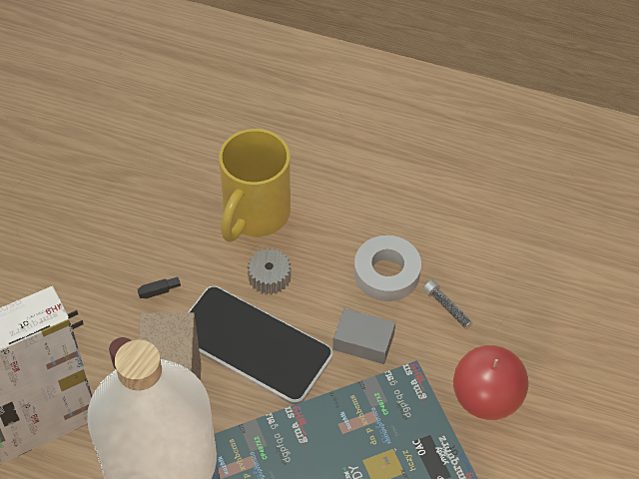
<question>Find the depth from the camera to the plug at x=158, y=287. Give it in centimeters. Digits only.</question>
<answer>123.8</answer>
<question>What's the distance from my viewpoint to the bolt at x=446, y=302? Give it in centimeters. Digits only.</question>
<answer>123.2</answer>
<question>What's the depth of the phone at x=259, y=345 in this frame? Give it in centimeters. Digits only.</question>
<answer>120.7</answer>
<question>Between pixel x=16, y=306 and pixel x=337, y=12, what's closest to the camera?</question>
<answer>pixel x=16, y=306</answer>
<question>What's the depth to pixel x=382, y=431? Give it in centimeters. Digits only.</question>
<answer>115.1</answer>
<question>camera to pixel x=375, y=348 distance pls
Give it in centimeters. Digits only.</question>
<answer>119.0</answer>
